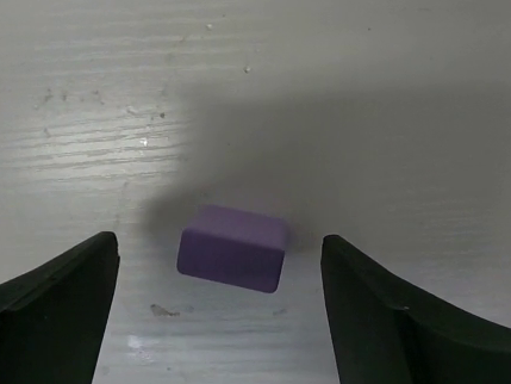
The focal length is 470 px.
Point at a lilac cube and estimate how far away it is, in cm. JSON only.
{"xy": [231, 247], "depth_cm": 13.2}
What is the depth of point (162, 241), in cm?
16.6
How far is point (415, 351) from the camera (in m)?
0.070
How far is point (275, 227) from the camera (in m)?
0.149
